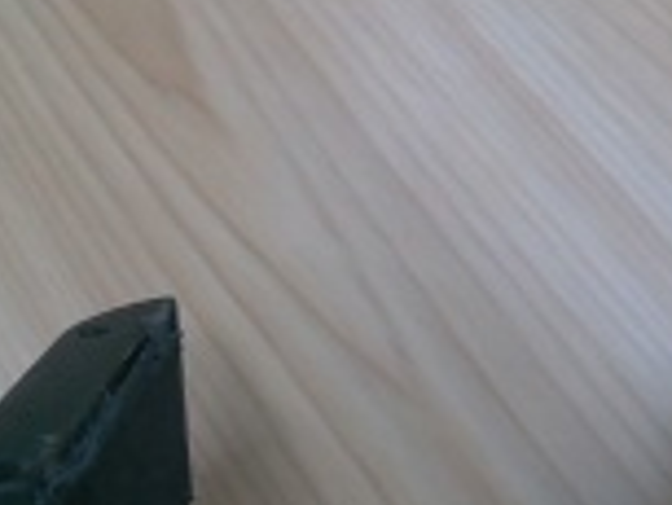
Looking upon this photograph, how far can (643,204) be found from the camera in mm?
121

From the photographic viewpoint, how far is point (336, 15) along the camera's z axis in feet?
0.457

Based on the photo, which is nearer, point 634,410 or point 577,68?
point 634,410

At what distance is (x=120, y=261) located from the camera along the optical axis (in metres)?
0.121

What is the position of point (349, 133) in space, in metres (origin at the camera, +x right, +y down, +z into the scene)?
(0.002, -0.016, 0.129)

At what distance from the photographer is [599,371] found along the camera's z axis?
0.110 metres

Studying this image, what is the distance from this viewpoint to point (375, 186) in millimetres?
124

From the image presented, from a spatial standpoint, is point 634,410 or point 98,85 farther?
point 98,85

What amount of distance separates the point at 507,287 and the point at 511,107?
0.091 ft

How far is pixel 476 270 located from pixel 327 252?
19mm

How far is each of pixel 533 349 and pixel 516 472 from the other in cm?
1.5

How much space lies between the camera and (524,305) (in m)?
0.115

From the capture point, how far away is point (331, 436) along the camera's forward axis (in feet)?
0.354

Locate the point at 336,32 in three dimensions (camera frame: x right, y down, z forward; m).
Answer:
(0.000, -0.031, 0.138)

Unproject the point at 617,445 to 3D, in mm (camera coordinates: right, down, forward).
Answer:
(32, 22, 106)

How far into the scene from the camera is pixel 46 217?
4.91 inches

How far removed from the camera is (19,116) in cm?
13.3

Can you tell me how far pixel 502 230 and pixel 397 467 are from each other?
34mm

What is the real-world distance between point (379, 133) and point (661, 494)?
5.8cm
